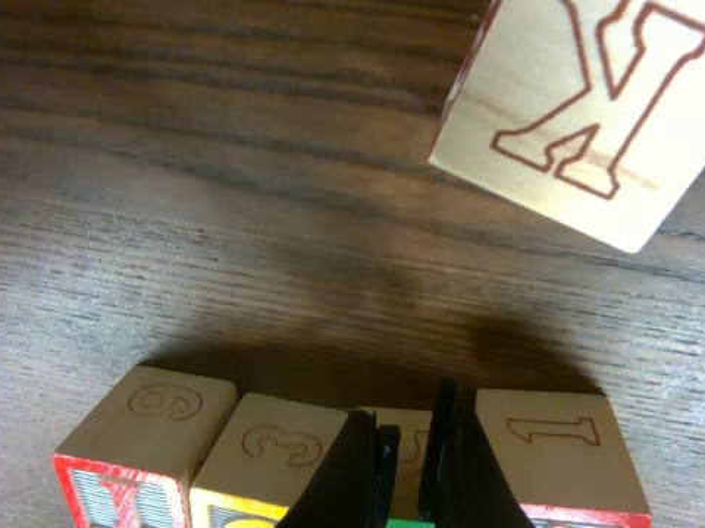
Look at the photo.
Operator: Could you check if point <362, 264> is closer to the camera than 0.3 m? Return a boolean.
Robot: true
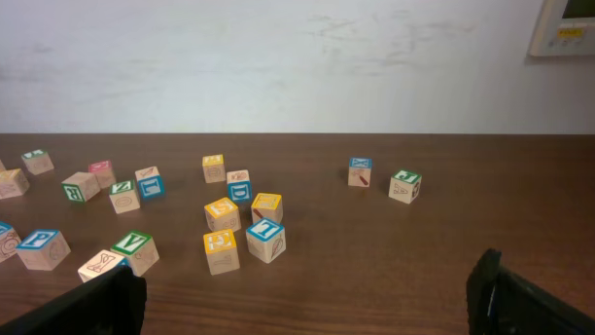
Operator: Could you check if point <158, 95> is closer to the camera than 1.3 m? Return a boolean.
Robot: true
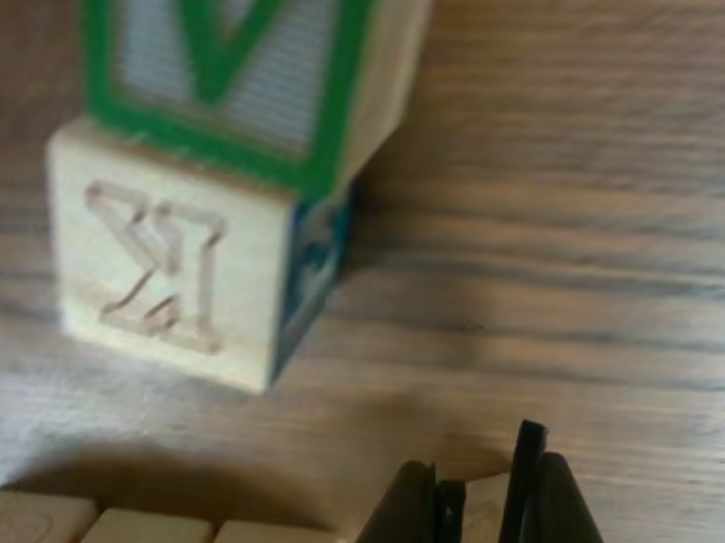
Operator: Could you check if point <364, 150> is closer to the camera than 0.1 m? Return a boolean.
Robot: true
